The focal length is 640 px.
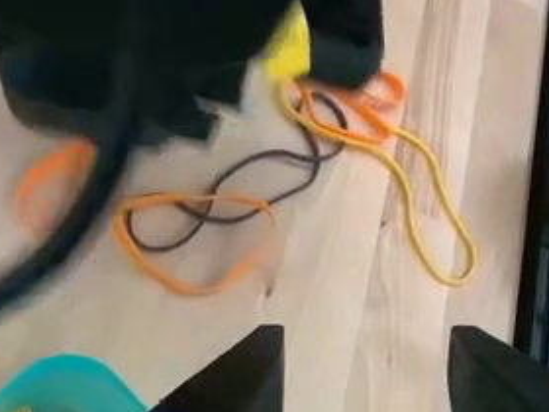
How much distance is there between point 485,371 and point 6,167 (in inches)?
9.00

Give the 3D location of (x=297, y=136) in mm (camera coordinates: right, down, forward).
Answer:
(12, -35, 325)

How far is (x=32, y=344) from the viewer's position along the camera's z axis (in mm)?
246

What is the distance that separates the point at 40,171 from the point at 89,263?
4.4 cm

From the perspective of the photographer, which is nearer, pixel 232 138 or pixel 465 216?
pixel 232 138

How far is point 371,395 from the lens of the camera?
11.63 inches

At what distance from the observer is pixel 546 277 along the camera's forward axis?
0.357 m

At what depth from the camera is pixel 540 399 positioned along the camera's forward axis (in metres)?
0.074

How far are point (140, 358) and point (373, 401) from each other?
0.112 meters

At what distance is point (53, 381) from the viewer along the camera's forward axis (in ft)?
0.679

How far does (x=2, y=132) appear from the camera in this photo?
268 millimetres

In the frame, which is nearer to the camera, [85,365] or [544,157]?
[85,365]

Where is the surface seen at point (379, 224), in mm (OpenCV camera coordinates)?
(54, 10, 328)

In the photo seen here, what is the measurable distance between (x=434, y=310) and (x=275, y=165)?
0.364 ft

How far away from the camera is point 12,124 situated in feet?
0.888

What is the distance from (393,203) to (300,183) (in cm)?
5.4

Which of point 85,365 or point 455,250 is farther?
point 455,250

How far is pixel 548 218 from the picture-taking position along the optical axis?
0.367 m

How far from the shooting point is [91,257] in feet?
0.872

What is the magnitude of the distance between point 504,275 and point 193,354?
18.5 centimetres

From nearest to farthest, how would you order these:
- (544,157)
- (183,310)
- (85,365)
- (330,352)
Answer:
(85,365), (183,310), (330,352), (544,157)

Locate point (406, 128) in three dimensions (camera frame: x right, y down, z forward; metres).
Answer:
(0.074, -0.043, 0.355)

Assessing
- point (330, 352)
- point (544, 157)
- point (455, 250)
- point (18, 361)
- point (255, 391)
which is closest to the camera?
point (255, 391)
